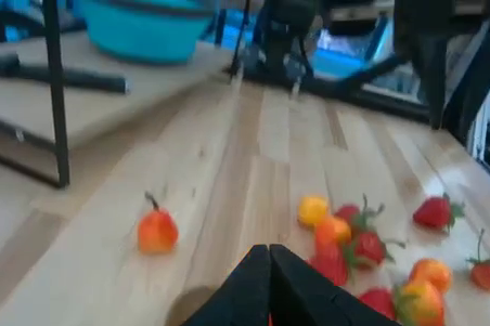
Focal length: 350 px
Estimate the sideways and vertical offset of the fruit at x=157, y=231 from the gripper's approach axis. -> left 7.1 cm and down 5.4 cm
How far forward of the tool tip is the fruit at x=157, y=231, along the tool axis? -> 13.4 cm
